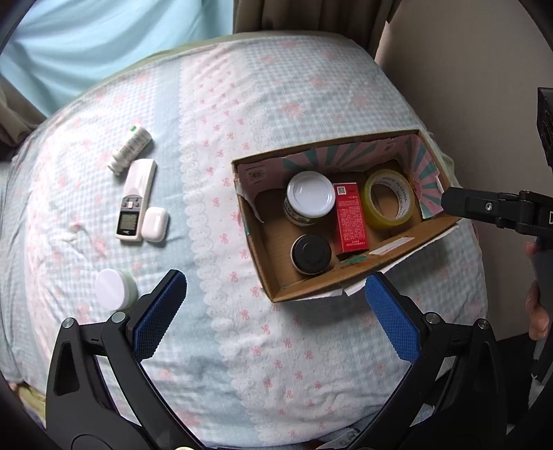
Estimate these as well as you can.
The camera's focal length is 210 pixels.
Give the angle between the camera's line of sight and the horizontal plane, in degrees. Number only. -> 76
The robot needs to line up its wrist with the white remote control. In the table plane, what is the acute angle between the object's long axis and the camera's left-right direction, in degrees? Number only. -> 89
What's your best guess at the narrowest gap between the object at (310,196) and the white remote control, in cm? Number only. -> 23.5
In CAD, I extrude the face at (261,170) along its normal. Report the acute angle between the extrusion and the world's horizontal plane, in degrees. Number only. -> 9
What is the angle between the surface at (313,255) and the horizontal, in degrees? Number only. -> 2
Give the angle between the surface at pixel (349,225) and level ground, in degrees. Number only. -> 2
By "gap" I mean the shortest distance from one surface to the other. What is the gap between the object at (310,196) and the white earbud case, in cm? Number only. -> 19.0
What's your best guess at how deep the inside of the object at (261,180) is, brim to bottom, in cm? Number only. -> 9.3
